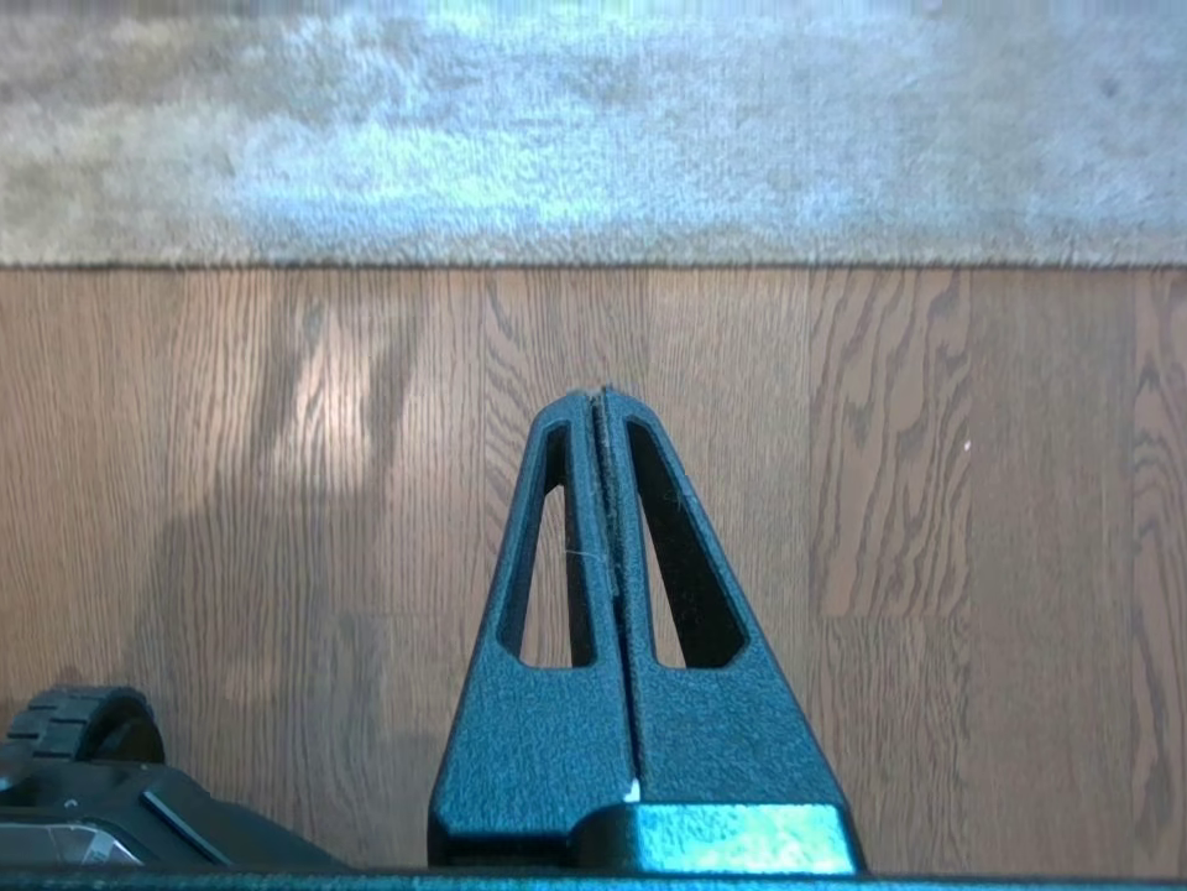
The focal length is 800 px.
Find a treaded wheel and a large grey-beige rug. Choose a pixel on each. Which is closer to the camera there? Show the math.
Treaded wheel: at (78, 722), depth: about 51.5 cm
Large grey-beige rug: at (446, 131), depth: about 60.7 cm
Comparison: 51.5 < 60.7
Closer: treaded wheel
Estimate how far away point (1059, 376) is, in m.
0.604
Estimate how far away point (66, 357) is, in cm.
62.2
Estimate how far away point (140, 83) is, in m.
0.610
